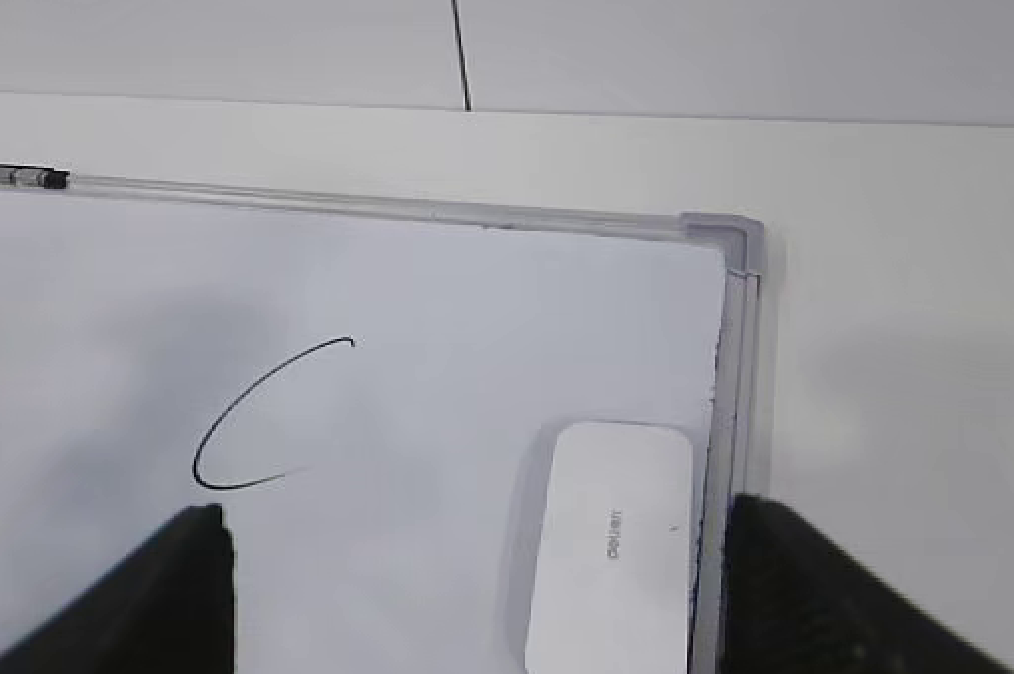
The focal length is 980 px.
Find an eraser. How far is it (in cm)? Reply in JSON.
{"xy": [615, 565], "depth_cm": 41.4}
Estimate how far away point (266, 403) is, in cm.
51.9
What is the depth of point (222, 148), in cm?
68.7
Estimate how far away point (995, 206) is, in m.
0.559
